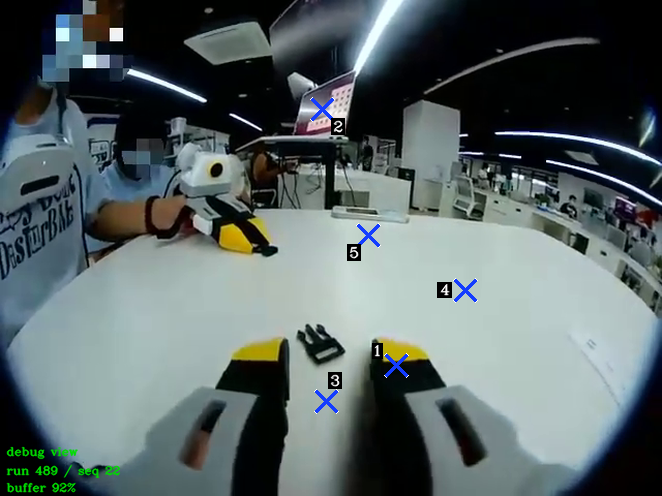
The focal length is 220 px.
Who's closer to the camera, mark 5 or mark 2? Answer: mark 5
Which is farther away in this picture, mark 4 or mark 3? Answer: mark 4
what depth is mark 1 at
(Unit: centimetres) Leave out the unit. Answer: 8.1
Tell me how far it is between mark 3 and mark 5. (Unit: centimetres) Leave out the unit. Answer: 28.1
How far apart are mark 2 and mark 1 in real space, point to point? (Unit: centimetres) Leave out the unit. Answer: 78.8
